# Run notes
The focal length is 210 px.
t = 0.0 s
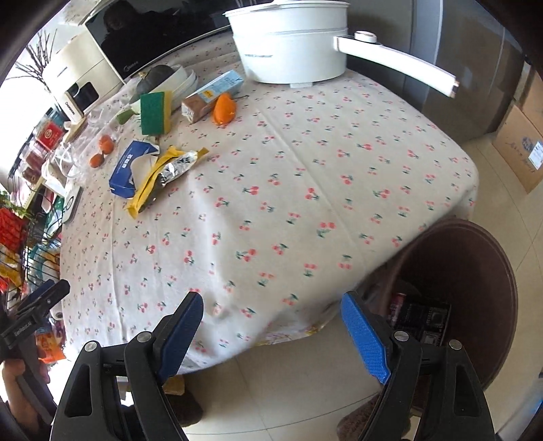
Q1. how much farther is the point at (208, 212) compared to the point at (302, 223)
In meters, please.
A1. roughly 0.030 m

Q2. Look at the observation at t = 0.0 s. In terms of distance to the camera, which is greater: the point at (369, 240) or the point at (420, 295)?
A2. the point at (420, 295)

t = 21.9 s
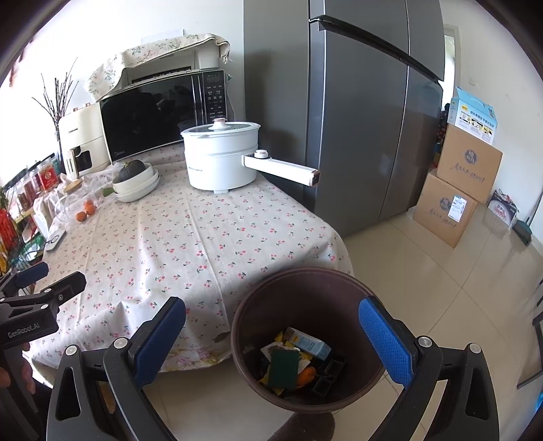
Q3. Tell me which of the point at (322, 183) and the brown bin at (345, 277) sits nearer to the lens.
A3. the brown bin at (345, 277)

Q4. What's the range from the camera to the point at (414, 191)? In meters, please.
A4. roughly 0.976 m

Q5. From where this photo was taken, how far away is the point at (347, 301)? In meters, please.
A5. roughly 0.384 m

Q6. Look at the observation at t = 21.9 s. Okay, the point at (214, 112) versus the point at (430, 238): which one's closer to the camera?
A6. the point at (214, 112)

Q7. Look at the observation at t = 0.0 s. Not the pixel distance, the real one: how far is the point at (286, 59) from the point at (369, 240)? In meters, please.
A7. roughly 0.320 m

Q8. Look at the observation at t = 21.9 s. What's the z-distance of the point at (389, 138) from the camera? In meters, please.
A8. roughly 0.632 m

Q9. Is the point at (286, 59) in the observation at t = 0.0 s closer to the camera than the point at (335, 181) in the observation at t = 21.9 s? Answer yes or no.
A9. yes

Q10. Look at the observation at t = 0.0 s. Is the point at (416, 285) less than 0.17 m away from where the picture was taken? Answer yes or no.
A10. no

